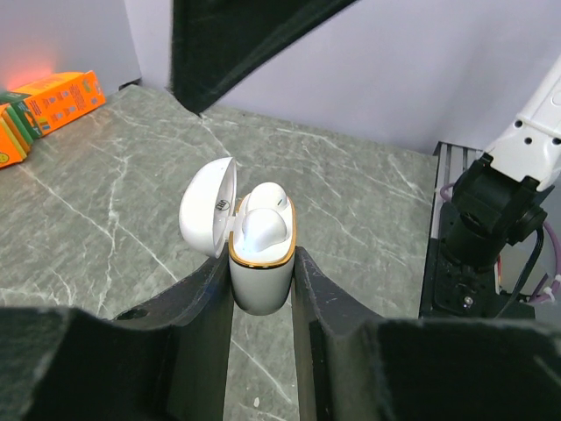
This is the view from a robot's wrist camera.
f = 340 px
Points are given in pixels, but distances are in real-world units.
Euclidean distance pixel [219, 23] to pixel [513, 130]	33.2 cm.
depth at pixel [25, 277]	41.2 cm.
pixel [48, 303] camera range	38.8 cm.
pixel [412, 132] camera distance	67.8 cm.
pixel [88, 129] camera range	66.0 cm.
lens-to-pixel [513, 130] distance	33.0 cm.
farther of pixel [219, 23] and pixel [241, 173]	Pixel [241, 173].
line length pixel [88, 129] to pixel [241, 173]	33.1 cm.
